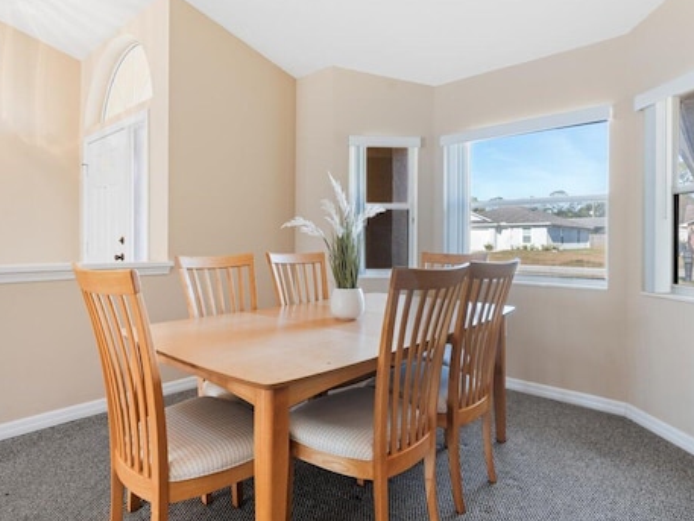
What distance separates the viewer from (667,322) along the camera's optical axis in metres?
2.57

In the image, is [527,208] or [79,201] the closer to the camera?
[527,208]

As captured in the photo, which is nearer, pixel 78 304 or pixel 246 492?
pixel 246 492

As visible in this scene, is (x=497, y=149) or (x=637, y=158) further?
(x=497, y=149)

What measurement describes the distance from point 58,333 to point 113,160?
6.14ft

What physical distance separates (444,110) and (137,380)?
3.22m

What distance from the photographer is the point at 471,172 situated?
360 cm

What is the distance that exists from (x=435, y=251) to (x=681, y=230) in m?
1.65

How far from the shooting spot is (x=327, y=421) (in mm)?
1517

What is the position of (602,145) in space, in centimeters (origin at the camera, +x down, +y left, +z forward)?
(-80, -174, 300)

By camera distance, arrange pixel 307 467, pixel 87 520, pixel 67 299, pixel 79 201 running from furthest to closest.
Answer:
pixel 79 201 → pixel 67 299 → pixel 307 467 → pixel 87 520

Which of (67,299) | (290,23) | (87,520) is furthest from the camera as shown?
(290,23)

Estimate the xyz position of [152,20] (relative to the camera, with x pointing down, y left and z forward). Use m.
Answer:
(-1.82, 1.48, 3.16)

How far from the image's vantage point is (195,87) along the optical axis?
3133 millimetres

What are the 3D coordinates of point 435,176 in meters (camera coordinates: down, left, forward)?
(-0.72, -0.75, 3.71)

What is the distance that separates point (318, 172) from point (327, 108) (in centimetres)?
54

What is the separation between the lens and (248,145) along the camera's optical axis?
3.49 meters

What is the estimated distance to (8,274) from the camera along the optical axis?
7.82 feet

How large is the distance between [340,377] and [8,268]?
2175 millimetres

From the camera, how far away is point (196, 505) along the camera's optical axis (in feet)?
6.06

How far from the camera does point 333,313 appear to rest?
6.72 feet

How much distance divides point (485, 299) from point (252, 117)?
2.54 metres

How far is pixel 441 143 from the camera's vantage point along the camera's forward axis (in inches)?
143
